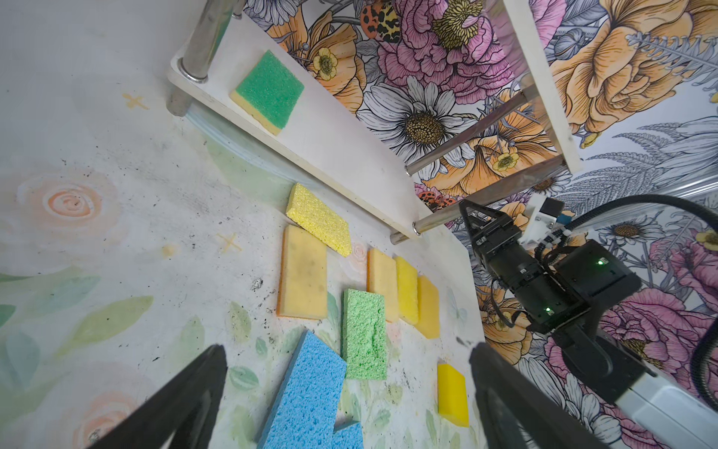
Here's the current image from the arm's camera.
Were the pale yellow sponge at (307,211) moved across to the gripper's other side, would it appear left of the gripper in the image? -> no
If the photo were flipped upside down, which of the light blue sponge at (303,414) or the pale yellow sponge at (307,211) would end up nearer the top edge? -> the light blue sponge
